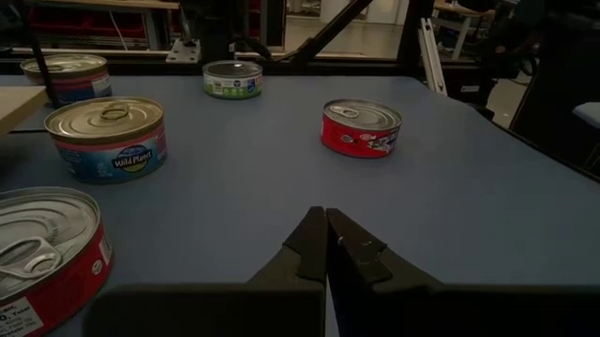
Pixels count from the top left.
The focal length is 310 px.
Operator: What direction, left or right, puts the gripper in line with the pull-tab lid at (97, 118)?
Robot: left
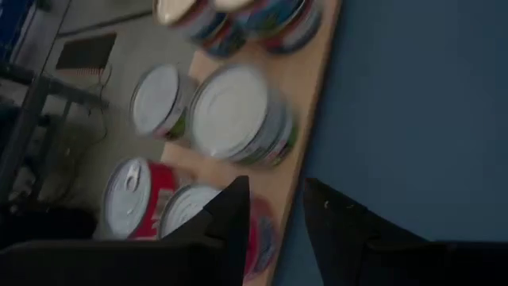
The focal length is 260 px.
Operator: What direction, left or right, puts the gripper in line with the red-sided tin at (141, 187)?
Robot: left
